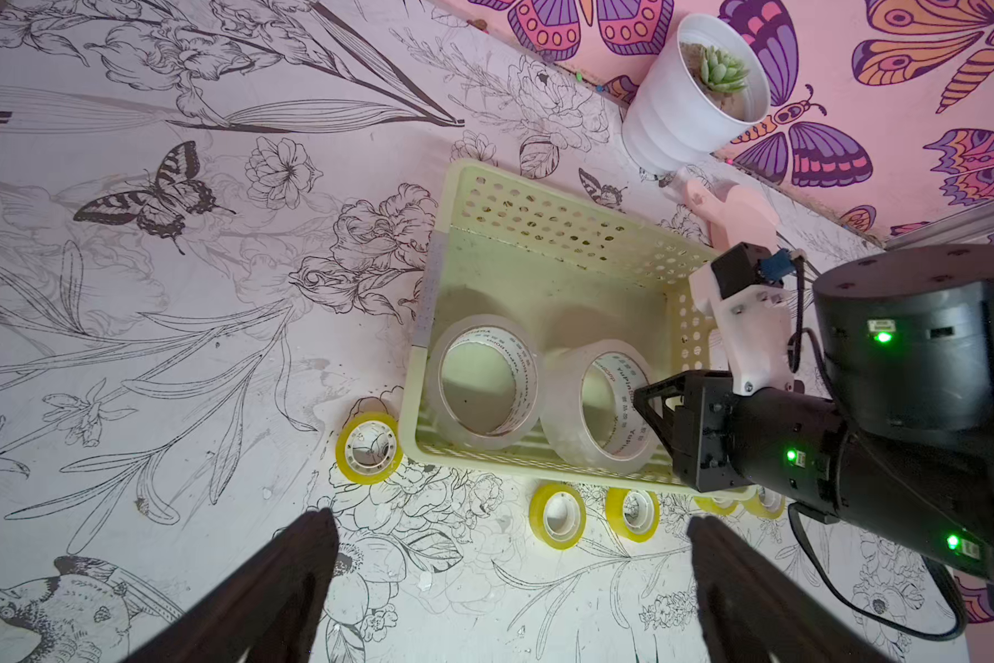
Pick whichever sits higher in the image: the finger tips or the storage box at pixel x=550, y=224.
The storage box at pixel x=550, y=224.

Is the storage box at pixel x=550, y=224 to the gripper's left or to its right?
Right.

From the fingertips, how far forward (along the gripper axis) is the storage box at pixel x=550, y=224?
About 292 mm.

